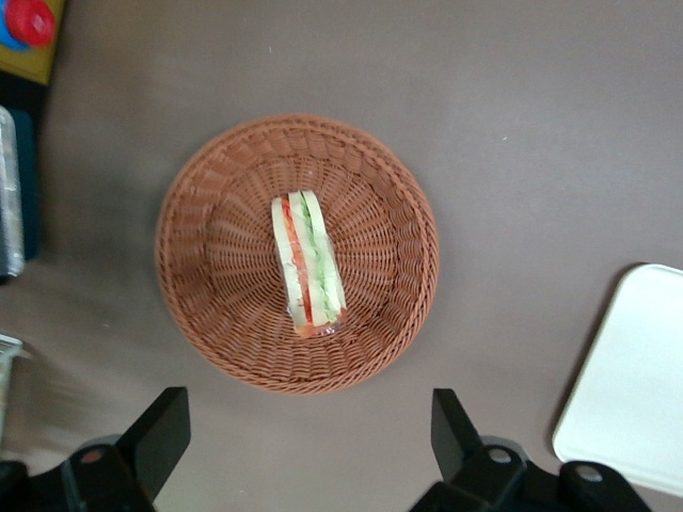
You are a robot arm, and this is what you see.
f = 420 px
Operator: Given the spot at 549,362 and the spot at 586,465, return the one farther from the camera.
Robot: The spot at 549,362.
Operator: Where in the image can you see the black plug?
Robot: No black plug in view.
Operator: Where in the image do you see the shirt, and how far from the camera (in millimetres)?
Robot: Not in view.
